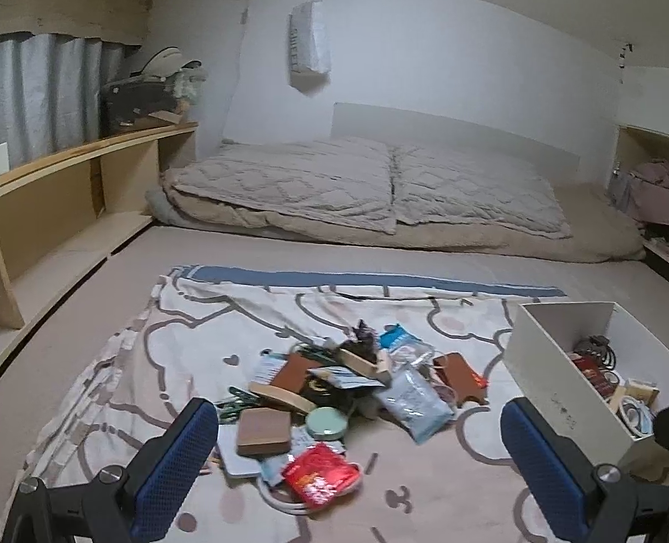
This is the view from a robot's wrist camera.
Query: Estimate depth: the brown case seen at <262, 431>.
Result: That's 365 mm.
Query: What's the 3D distance the brown case seen at <262, 431> to the blue-white pouch seen at <414, 405>?
Result: It's about 196 mm.
Query: If I drew a straight line from the green tin seen at <325, 421> to the blanket seen at <414, 534>, how long would it be?
Result: 174 mm or so.
Query: Depth reading at the red packet seen at <324, 473>?
Result: It's roughly 321 mm from the lens.
Query: Distance from camera: which is greater, the blanket seen at <414, 534> or the green tin seen at <325, 421>?
Result: The green tin, by depth.
